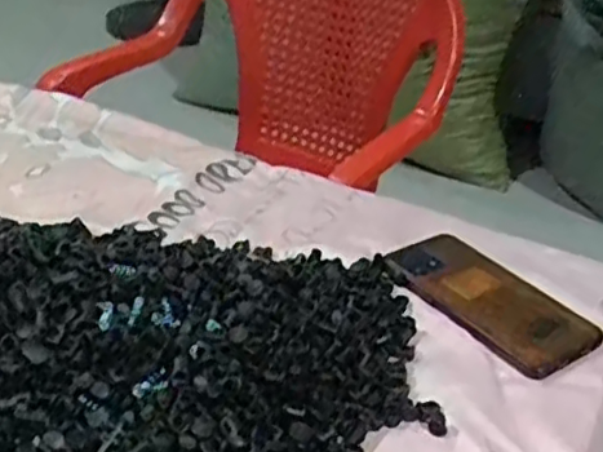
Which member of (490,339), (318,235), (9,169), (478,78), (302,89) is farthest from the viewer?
(478,78)

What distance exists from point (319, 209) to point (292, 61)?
0.408m

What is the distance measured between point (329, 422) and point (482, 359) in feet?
0.418

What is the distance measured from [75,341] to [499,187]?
1468 millimetres

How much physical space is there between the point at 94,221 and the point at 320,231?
0.611 feet

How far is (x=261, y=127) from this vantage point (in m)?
1.109

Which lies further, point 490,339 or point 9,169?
point 9,169

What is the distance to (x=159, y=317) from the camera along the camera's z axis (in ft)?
1.667

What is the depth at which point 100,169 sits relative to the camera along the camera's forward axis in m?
0.739

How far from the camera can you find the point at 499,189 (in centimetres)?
180.9

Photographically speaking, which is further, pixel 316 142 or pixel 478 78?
pixel 478 78

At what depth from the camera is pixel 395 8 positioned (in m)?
0.948

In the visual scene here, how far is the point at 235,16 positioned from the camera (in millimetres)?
1057

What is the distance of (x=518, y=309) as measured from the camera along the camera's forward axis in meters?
0.561

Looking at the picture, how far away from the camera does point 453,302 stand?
573 millimetres

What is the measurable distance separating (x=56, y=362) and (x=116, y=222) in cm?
21.3

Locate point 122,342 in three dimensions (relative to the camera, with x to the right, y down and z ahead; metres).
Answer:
(-0.109, 0.071, 0.480)

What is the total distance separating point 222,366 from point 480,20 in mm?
1559

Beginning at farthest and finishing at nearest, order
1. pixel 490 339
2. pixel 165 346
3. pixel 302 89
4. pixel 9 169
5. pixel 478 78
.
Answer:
pixel 478 78
pixel 302 89
pixel 9 169
pixel 490 339
pixel 165 346

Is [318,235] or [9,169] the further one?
[9,169]

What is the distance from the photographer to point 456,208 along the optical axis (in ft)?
6.093

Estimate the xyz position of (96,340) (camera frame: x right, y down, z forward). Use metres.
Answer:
(-0.124, 0.069, 0.480)

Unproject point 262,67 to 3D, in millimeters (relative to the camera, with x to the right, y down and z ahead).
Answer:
(-52, -213, 1062)
